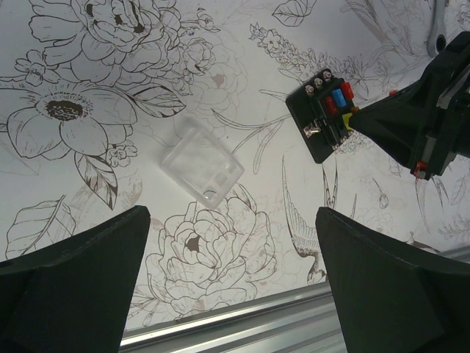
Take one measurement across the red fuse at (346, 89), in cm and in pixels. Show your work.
True size ≈ 2.0 cm
Endpoints: (344, 82), (350, 99)
Size in pixels = sqrt((350 - 344)^2 + (99 - 82)^2) = 18 px
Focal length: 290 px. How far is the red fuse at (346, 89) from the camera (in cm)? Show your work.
Distance = focal length * true size / size in pixels = 290 * 2.0 / 18 = 32.2 cm
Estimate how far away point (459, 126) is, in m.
0.192
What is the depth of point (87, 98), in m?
0.216
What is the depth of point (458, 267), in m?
0.070
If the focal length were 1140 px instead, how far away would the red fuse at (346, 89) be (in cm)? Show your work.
Distance = focal length * true size / size in pixels = 1140 * 2.0 / 18 = 126.7 cm
